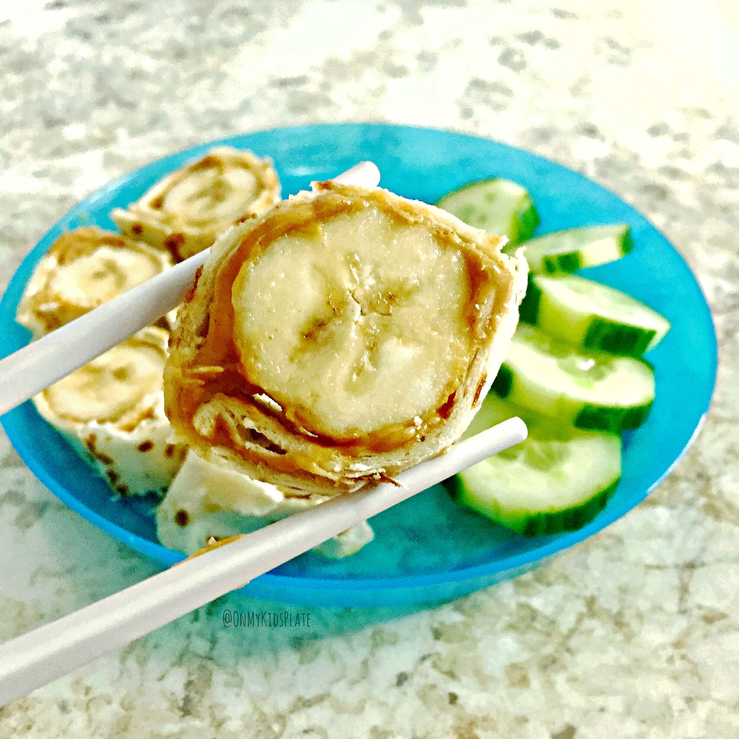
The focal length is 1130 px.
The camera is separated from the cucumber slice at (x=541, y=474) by 11 inches.
